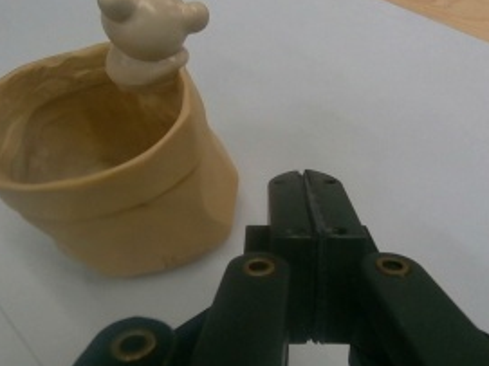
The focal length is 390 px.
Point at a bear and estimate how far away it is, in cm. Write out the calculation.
Position in the image: (147, 27)
Opposite edges: (107, 37), (205, 26)
Span in pixels = √((205 - 107)² + (37 - 26)²) = 99 px
True span ≈ 3.2 cm
Depth = focal length · true span / span in pixels = 390 · 3.2 / 99 = 12.6 cm
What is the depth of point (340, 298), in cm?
7.8
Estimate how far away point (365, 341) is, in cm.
7.2
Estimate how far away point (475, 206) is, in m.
0.19
